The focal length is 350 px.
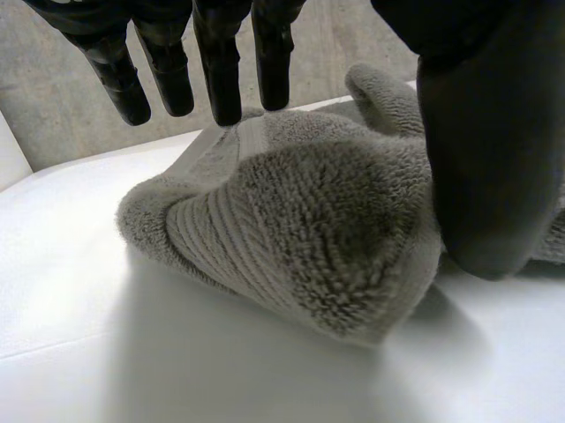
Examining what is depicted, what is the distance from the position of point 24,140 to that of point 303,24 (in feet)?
1.730

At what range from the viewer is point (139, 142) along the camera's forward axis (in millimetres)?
630

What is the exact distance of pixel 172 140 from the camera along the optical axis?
602 millimetres

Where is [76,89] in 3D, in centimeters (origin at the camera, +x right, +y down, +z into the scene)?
(-35.0, -21.2, 58.1)

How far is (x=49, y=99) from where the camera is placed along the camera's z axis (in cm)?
57.9

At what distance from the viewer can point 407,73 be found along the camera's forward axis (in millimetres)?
677

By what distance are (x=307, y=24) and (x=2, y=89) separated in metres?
0.522

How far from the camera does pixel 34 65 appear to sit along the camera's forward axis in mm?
558

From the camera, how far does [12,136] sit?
574 mm

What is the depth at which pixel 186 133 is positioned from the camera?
0.630m

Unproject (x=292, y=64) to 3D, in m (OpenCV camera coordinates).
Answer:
(0.017, -0.274, 0.630)

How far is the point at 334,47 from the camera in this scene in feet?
2.074

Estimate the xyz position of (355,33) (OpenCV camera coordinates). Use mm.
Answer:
(132, -331, 631)

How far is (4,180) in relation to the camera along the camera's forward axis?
1.729ft

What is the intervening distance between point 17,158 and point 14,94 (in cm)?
10.5
